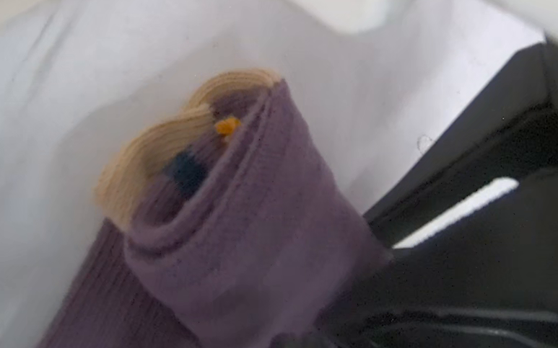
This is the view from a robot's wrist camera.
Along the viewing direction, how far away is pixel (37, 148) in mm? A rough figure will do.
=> About 124 millimetres.
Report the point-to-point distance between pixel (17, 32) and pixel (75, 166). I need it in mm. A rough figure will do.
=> About 35 millimetres.
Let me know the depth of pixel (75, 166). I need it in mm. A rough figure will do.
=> About 127 millimetres.
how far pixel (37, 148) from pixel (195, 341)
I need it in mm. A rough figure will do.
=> About 60 millimetres.
